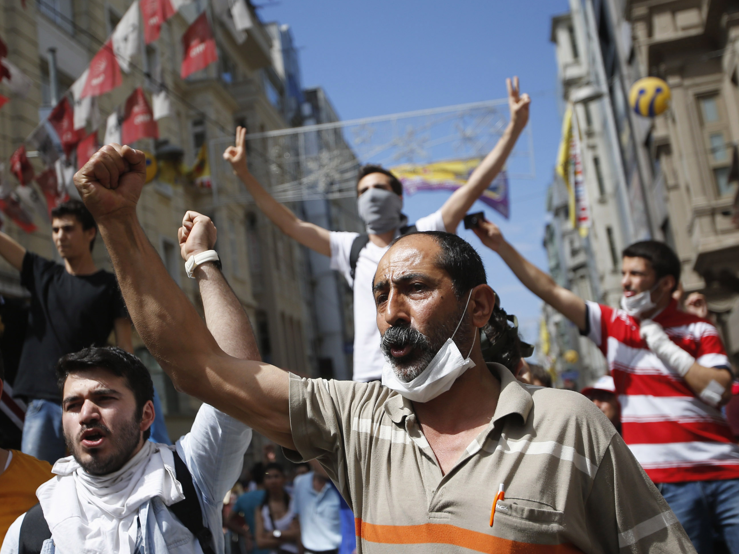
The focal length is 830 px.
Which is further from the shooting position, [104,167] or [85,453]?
[85,453]

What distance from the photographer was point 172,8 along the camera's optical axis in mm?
11186

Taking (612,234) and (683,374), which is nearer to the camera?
(683,374)

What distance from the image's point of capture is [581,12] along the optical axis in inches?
1529

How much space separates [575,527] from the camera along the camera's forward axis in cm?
204

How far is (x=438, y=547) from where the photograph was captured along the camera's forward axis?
2.03 m

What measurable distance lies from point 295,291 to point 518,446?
121 feet

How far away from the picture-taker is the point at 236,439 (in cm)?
285

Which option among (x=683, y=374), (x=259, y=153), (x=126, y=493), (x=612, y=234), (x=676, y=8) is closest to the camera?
(x=126, y=493)

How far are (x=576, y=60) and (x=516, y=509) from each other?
50.5 metres

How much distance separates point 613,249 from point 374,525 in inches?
1699

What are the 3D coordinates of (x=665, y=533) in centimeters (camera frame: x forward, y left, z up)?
(210, -73, -63)

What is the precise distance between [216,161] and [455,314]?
71.4 feet

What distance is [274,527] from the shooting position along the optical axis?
31.2 feet

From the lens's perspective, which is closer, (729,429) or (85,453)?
(85,453)

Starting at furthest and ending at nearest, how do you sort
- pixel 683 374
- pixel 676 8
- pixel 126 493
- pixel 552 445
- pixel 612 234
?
pixel 612 234 > pixel 676 8 > pixel 683 374 > pixel 126 493 > pixel 552 445

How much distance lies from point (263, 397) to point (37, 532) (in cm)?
110

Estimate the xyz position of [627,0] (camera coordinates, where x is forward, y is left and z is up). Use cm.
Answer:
(1993, -619, 664)

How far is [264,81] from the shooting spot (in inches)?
1630

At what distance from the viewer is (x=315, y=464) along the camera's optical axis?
24.8ft

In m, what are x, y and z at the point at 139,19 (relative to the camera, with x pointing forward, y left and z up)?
(11.17, 3.13, 3.51)

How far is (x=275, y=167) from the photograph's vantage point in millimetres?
24671

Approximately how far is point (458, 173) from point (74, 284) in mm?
15392
